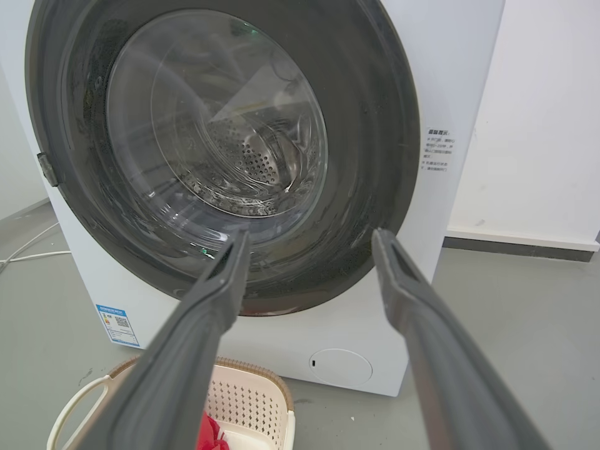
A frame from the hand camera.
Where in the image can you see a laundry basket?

(245, 400)

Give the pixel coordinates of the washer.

(445, 75)

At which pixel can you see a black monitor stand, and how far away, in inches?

no black monitor stand visible

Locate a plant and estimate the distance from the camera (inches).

not in the image

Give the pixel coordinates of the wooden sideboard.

not in this picture

